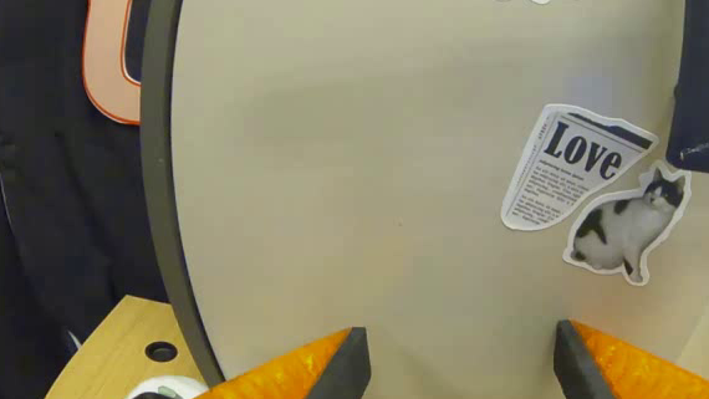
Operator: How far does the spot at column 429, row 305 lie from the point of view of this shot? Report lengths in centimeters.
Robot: I'd estimate 15.3 centimeters.
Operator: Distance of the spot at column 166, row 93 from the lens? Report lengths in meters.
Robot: I'd estimate 0.128 meters.
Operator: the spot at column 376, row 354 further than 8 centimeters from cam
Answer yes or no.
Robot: Yes
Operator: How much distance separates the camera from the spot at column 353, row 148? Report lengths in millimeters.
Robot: Close to 129 millimeters.
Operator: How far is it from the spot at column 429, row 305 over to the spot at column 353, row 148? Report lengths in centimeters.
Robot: Best guess: 7.7 centimeters.
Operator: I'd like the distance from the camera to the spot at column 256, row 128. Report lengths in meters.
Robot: That's 0.129 meters.
